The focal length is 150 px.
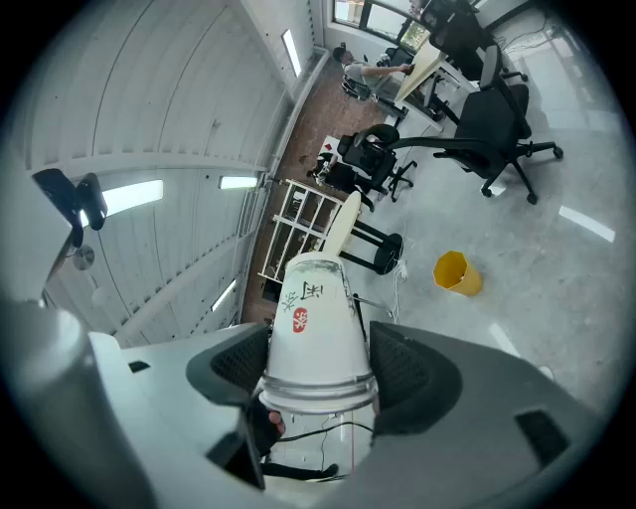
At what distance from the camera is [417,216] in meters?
1.526

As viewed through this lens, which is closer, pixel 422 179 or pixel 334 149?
pixel 422 179

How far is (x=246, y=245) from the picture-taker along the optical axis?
5117 millimetres

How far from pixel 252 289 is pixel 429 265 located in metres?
6.178

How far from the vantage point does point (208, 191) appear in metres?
2.164

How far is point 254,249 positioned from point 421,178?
5.060 metres

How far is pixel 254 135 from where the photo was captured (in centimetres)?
258.4

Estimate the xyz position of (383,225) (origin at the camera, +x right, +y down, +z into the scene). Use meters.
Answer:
(1.056, -0.440, 2.306)

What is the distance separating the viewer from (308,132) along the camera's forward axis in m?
3.484

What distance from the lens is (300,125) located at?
3420 millimetres

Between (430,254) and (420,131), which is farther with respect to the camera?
(420,131)

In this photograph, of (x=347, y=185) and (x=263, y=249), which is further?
(x=263, y=249)

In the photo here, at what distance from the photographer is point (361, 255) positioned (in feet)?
8.881

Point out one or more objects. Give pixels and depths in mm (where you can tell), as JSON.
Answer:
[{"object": "paper cup", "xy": [316, 323]}, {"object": "yellow trash bin", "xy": [457, 274], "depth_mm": 796}]

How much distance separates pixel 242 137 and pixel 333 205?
2.694 metres

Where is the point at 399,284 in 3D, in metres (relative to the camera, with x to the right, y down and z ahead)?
(0.853, 0.340, 1.433)

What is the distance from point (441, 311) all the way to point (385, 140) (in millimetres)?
1145

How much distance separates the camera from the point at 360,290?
221.5 cm
